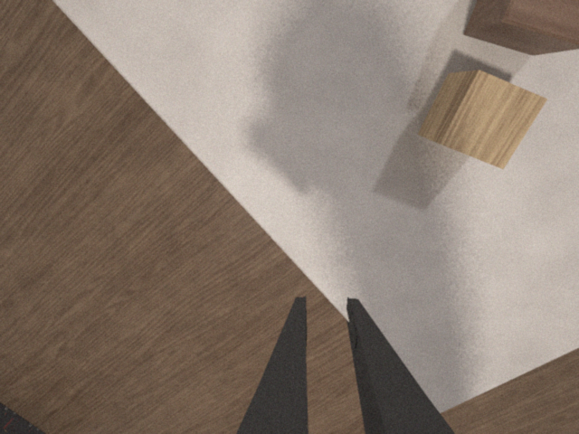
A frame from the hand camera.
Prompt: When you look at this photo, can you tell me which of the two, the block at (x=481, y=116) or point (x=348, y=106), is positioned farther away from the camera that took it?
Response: point (x=348, y=106)

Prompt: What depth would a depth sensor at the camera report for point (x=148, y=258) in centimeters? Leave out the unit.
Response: 101.5

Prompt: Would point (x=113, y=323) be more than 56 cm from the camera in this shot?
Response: yes

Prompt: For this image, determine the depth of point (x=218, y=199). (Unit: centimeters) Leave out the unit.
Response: 93.3

